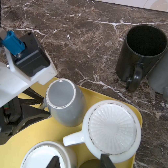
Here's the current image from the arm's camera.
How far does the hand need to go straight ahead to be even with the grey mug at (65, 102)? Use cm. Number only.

9.7

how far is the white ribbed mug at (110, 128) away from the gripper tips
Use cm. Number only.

9.1

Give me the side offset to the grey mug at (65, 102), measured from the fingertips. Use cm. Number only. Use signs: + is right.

-2.2

